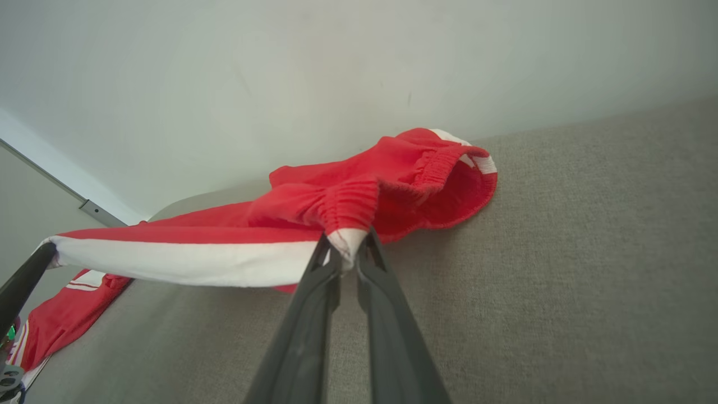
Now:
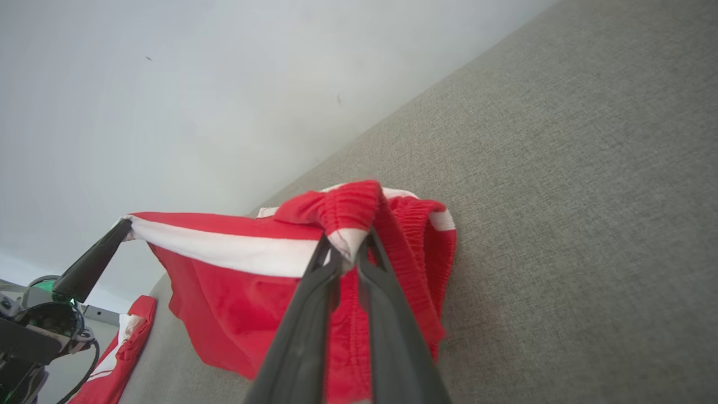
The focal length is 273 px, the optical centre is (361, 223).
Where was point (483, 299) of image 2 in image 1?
[493, 385]
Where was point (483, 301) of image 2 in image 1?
[493, 387]
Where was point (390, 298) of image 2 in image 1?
on the gripper
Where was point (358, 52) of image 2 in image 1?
[431, 21]
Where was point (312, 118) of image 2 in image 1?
[355, 78]
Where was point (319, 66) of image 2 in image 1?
[382, 22]
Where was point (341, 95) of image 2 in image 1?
[394, 63]
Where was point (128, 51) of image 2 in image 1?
out of view
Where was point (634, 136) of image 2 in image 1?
out of view
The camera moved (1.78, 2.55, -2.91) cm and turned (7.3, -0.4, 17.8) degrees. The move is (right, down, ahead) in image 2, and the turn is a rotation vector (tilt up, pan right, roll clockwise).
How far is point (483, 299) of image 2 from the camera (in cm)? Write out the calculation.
Match in image 1: (493, 385)
Lens distortion: small
Corrected for the turn = (493, 385) rotated by (-7.3, 0.4, -17.8) degrees = (558, 382)
Parallax in y = 382 - 299 = 83 px
Pixels from centre = 382 - 223 = 159 px
Depth = (focal length · move down - pixels from centre · move ahead) / parallax = (273 · 2.55 - 159 · (-2.91)) / 83 = (696.15 - (-462.69)) / 83 = 1158.84 / 83 = 14.0 cm
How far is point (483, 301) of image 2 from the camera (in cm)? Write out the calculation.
Match in image 1: (493, 387)
Lens distortion: small
Corrected for the turn = (493, 387) rotated by (-7.3, 0.4, -17.8) degrees = (559, 384)
Parallax in y = 384 - 301 = 83 px
Pixels from centre = 384 - 223 = 161 px
Depth = (focal length · move down - pixels from centre · move ahead) / parallax = (273 · 2.55 - 161 · (-2.91)) / 83 = (696.15 - (-468.51)) / 83 = 1164.66 / 83 = 14.0 cm
